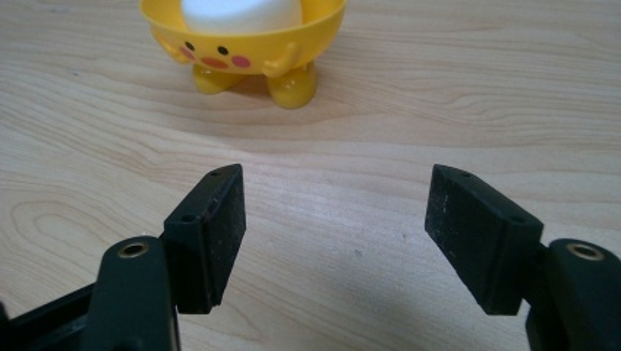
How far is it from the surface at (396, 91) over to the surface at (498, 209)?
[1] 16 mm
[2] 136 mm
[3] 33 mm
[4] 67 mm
2
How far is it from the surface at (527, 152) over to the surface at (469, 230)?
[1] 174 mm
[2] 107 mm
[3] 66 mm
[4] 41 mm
2
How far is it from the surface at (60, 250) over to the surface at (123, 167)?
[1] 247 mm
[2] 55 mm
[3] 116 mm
2
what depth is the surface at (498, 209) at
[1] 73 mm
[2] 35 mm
1
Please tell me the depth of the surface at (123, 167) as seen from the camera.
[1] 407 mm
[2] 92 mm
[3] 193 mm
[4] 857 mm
3
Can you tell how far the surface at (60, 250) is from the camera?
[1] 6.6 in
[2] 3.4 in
1
